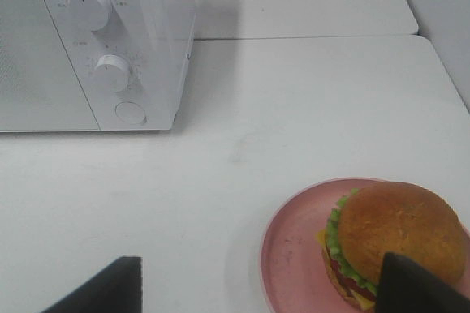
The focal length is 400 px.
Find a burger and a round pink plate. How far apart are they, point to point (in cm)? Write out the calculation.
Burger: pixel (398, 232), depth ~ 31.2 cm
Round pink plate: pixel (297, 268), depth ~ 40.2 cm
Difference across the image ~ 8.4 cm
Depth difference = 40.2 - 31.2 = 9.0 cm
Straight-line distance = sqrt(difference across the image**2 + depth difference**2) = sqrt(8.4**2 + 9.0**2) = 12.3 cm
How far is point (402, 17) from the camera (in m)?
0.719
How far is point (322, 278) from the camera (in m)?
0.394
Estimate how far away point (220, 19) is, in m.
0.732
